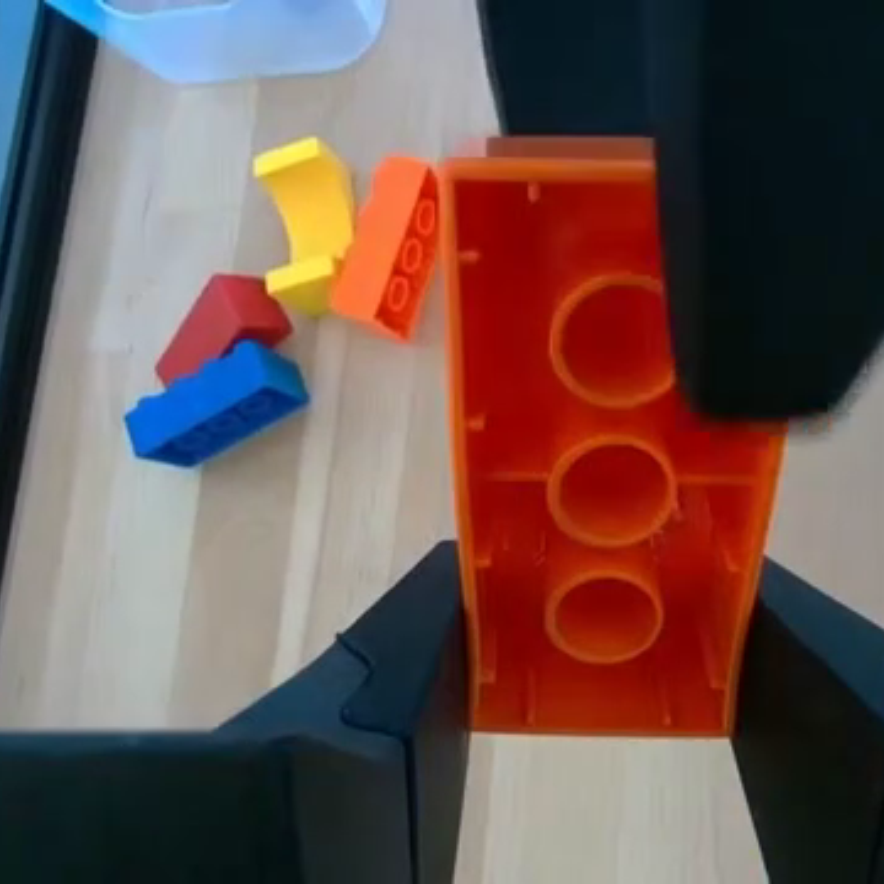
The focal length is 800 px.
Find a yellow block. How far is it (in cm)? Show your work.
Position in the image: (303, 173)
Endpoints: (289, 144), (336, 256)
Size in the image = √((336 - 289)² + (256 - 144)²) = 121 px
Real size ≈ 5.0 cm
Depth = focal length × real size / size in the image = 800 × 5.0 / 121 = 33.1 cm
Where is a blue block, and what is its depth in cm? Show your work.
Position in the image: (244, 391)
Endpoints: (137, 451), (291, 364)
Size in the image = √((291 - 137)² + (451 - 364)²) = 177 px
Real size ≈ 7.1 cm
Depth = focal length × real size / size in the image = 800 × 7.1 / 177 = 32.1 cm
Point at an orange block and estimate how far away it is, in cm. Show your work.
Position in the image: (379, 290)
Endpoints: (368, 324), (424, 162)
Size in the image = √((424 - 368)² + (324 - 162)²) = 171 px
Real size ≈ 7.0 cm
Depth = focal length × real size / size in the image = 800 × 7.0 / 171 = 32.7 cm
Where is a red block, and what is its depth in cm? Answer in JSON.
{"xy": [236, 315], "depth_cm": 33.3}
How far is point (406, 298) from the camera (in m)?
0.321
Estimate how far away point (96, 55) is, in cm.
41.5
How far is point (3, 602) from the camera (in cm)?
36.1
